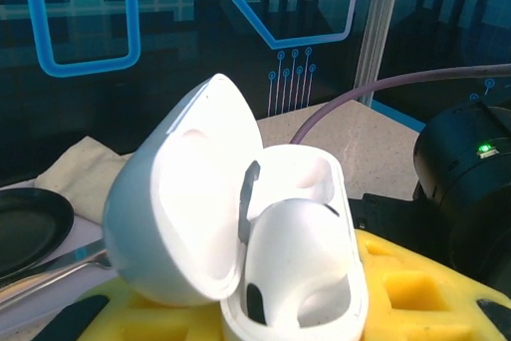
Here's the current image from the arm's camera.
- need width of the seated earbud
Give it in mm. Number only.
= 16
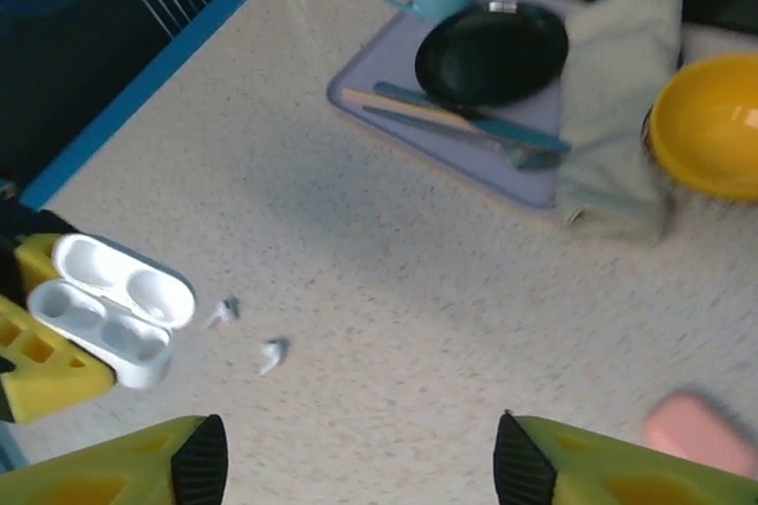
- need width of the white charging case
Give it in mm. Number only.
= 54
